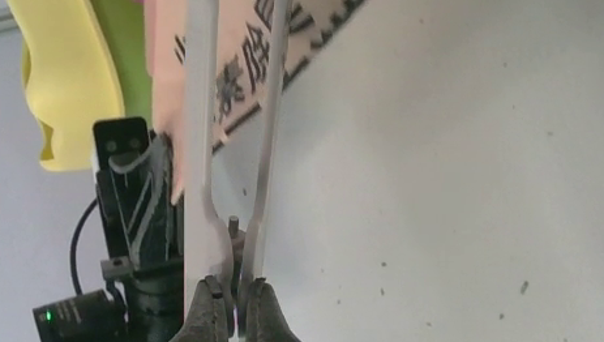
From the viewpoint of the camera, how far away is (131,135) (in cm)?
41.3

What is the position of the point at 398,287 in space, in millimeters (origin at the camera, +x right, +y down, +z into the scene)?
(60, 74, 355)

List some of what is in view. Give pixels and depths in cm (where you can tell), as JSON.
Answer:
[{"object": "litter box", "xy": [54, 42], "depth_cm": 52.7}, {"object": "bag", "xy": [262, 29]}]

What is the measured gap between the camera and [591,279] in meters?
0.227

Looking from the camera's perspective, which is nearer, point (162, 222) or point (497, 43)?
point (497, 43)

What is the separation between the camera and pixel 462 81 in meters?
0.256

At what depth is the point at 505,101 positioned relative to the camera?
0.786 feet

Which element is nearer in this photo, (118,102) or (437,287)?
(437,287)

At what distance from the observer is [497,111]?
0.802 feet

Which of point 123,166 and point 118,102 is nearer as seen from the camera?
point 123,166

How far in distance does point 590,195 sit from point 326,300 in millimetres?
271

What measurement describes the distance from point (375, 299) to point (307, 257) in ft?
0.307

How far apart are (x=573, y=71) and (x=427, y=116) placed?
0.270ft

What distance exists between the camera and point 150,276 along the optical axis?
327 millimetres

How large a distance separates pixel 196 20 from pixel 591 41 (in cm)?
13.7

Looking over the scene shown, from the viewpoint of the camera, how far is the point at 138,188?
346 mm

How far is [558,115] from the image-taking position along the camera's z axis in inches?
8.65

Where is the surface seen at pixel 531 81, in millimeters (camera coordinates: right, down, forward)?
(86, -33, 225)
